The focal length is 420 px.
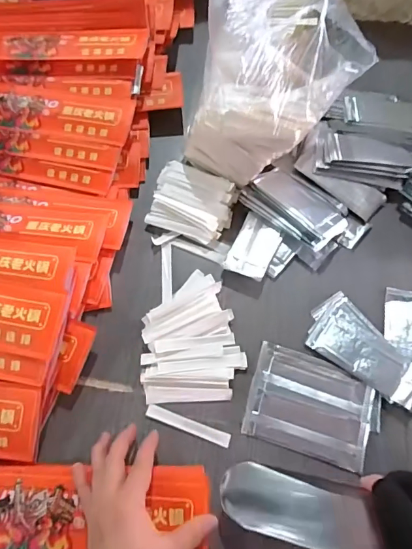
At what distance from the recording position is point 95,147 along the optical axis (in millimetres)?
558

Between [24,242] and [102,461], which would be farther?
[24,242]

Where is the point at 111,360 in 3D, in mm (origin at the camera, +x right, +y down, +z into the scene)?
(-109, 97, 489)

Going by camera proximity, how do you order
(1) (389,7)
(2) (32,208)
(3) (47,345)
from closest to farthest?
(3) (47,345) < (2) (32,208) < (1) (389,7)

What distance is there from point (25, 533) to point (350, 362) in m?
0.36

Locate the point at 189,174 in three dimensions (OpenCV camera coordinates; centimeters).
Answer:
(-2.3, -13.7, 56.3)

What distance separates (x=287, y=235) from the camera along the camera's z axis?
535mm

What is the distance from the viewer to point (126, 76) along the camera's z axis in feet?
1.90

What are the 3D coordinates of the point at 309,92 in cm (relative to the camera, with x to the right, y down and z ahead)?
(11.7, -20.7, 46.8)

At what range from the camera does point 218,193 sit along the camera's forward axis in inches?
21.54

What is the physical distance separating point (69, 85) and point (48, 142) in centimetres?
9.3

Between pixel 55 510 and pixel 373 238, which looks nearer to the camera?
pixel 55 510

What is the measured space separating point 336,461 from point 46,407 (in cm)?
30.7

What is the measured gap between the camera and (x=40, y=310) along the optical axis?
1.458 feet

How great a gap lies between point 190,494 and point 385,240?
373 mm

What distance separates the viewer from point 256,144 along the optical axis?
0.50m

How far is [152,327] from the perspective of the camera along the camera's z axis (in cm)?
49.1

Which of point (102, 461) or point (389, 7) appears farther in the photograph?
point (389, 7)

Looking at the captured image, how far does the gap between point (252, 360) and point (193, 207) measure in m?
0.20

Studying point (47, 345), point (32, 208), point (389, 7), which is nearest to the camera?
point (47, 345)

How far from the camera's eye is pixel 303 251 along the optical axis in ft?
1.76

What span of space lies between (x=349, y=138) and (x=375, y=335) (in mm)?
266

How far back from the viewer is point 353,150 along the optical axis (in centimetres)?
55.8
